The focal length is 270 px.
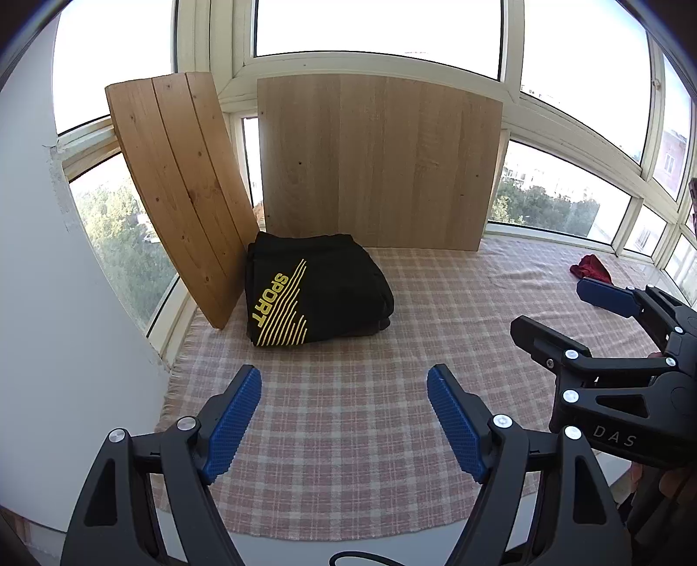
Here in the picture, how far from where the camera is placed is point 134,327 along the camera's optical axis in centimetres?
27.7

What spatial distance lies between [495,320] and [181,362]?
0.526 meters

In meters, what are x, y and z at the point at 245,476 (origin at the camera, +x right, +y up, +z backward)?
(-0.112, -0.209, -0.241)

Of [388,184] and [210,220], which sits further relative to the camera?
[388,184]

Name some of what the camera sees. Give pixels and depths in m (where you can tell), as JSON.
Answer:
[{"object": "folded black garment", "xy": [314, 292], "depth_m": 0.408}, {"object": "checked cloth", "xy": [392, 392], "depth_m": 0.331}, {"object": "white wall", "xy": [65, 305]}, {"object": "crumpled red garment", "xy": [590, 267]}, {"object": "slatted board", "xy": [183, 196], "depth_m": 0.310}, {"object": "wide panel", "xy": [379, 161], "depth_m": 0.464}]

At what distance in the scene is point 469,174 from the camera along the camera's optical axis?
0.483 meters

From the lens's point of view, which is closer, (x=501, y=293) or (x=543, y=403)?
(x=543, y=403)

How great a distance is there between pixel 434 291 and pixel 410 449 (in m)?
0.290

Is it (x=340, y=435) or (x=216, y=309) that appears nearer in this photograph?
(x=340, y=435)

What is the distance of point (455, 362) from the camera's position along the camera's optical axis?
0.363m

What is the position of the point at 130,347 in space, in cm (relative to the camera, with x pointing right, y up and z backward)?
(-27.3, -6.8, -26.1)

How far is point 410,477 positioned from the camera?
0.812 feet

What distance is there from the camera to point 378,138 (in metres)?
0.433

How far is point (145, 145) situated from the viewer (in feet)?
0.730

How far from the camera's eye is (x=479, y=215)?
1.773 ft

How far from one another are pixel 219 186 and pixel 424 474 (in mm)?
514

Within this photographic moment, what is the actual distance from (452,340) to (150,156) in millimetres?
502

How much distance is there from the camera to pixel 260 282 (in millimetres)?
420
